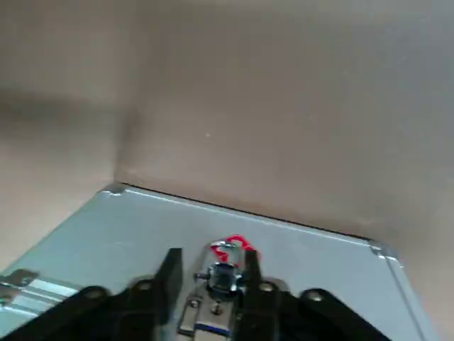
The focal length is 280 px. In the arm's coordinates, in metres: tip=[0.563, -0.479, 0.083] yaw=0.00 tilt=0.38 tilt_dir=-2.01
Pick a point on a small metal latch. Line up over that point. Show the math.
Small metal latch: at (223, 277)
Going straight down, the gripper lands at: (213, 263)
Offset right in the image ~ 0.008 m
Offset up in the image ~ -0.002 m
Image right, in the arm's axes = (cos(yaw), sin(yaw)) = (cos(0.00), sin(0.00)) = (1.000, 0.000)
Image up, in the arm's axes = (-sin(yaw), cos(yaw)) = (0.000, 1.000)
Move = offset right * image right + offset up * image up = 0.008 * (1.000, 0.000) + (-0.002) * (0.000, 1.000) = (0.008, -0.002) m
Target = tip + move = (0.563, -0.479) + (0.008, -0.002) = (0.571, -0.481) m
Distance to move = sqrt(0.008**2 + (-0.002)**2) = 0.008 m
Lined up before moving (within 0.02 m)? 0.008 < 0.02, so yes
